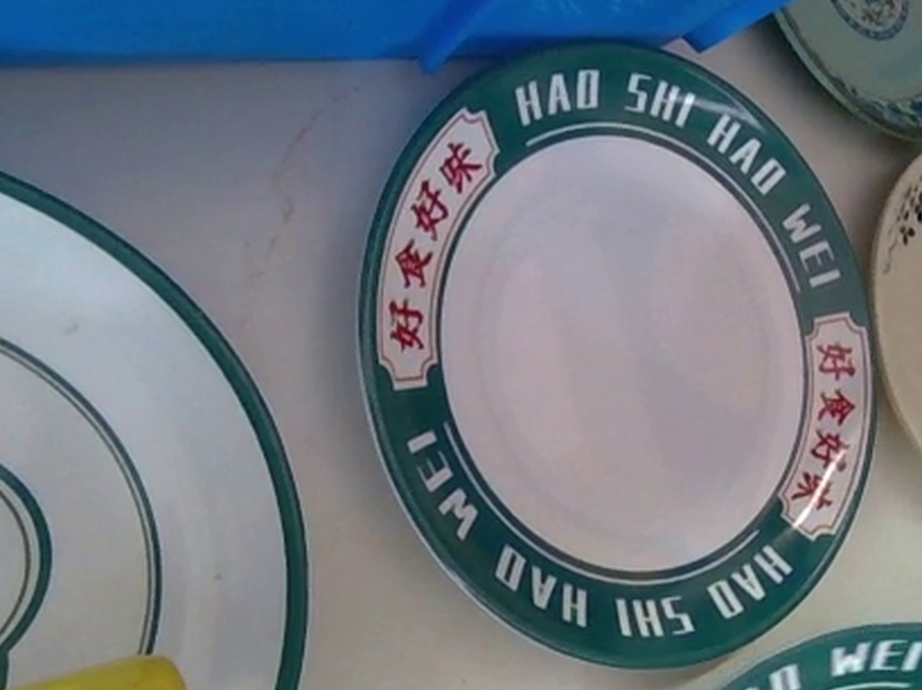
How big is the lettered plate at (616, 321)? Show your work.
Physical size ≈ 17.5 cm
Edge pixels: (579, 46), (654, 666)
Size in pixels = √((654 - 579)² + (666 - 46)²) = 625 px
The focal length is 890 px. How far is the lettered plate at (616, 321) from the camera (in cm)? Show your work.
Depth = focal length · physical size / size in pixels = 890 · 17.5 / 625 = 24.9 cm
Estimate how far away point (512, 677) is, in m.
0.236
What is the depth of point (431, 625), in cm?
22.6
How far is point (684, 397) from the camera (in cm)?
27.6
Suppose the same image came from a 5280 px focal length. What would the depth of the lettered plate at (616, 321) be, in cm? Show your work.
Depth = focal length · physical size / size in pixels = 5280 · 17.5 / 625 = 147.8 cm
